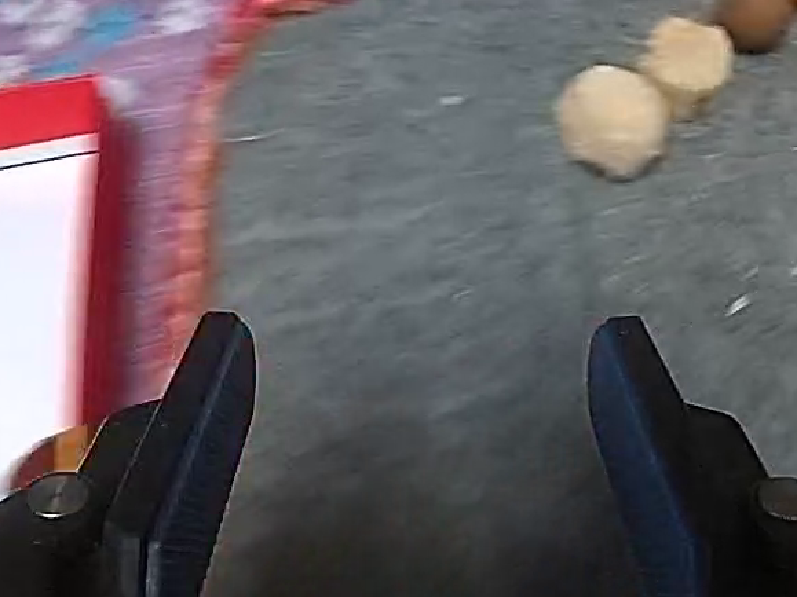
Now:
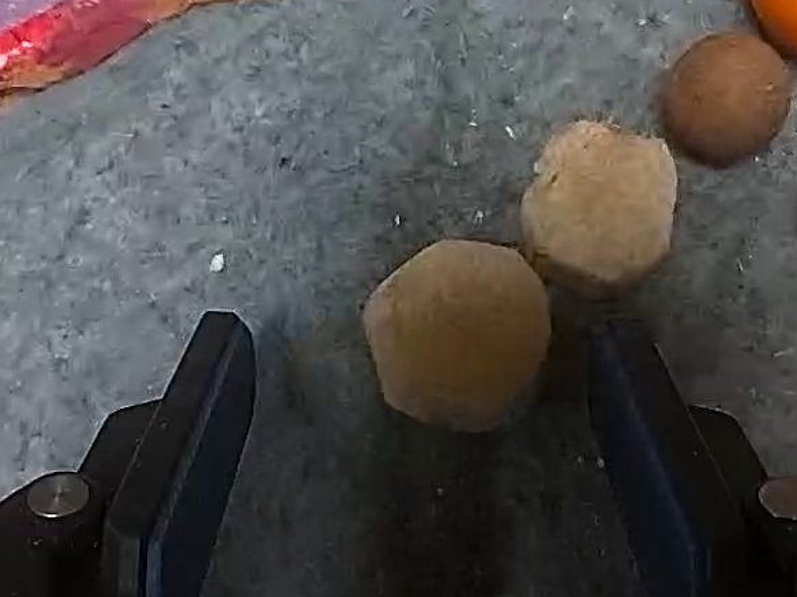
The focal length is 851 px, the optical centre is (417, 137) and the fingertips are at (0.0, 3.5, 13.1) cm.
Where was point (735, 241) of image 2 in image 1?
[765, 93]
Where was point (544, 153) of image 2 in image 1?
[650, 34]
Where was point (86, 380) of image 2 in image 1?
[360, 166]
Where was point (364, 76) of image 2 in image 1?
[535, 6]
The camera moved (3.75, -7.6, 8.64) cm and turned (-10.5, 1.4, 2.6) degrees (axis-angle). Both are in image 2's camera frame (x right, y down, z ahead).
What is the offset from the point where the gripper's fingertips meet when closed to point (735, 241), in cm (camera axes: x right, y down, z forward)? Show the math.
Match in image 1: (765, 93)
Lens distortion: large, but it has little effect on this depth
With the camera's turn undone = (765, 93) rotated by (10.5, -1.4, -2.6) degrees = (744, -81)
Shift in y = -81 − 241 = -322 px
Pixels from centre = -81 − 137 = -218 px
Depth = (focal length × move down − pixels from centre × move ahead) ÷ shift = (851 × (-7.6) − (-218) × 8.64) ÷ (-322) = (-6467.6 − (-1883.52)) ÷ (-322) = -4584.08 ÷ (-322) = 14.2 cm
Right of the camera ≈ 5.7 cm
Down from the camera ≈ 1.8 cm
From the fingertips = (right, down, depth) − fingertips = (5.7, 1.8, 14.2) − (0.0, 3.5, 13.1) = (5.7, -1.7, 1.1) cm
Between the fingers? no
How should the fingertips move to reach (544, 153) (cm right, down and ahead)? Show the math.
Match in image 1: (650, 34)
Lens distortion: small
With the camera's turn undone = (650, 34) rotated by (10.5, -1.4, -2.6) degrees = (628, -139)
Shift in y = -139 − 153 = -292 px
Pixels from centre = -139 − 137 = -276 px
Depth = (focal length × move down − pixels from centre × move ahead) ÷ shift = (851 × (-7.6) − (-276) × 8.64) ÷ (-292) = (-6467.6 − (-2384.64)) ÷ (-292) = -4082.96 ÷ (-292) = 14.0 cm
Right of the camera = (x − centre x) × depth ÷ focal length = (544 − 417) × 14.0 ÷ 851 = 2.1 cm
Down from the camera = (y − centre y) × depth ÷ focal length = (153 − 137) × 14.0 ÷ 851 = 0.3 cm
From the fingertips = (right, down, depth) − fingertips = (2.1, 0.3, 14.0) − (0.0, 3.5, 13.1) = (2.1, -3.2, 0.9) cm
Between the fingers? no
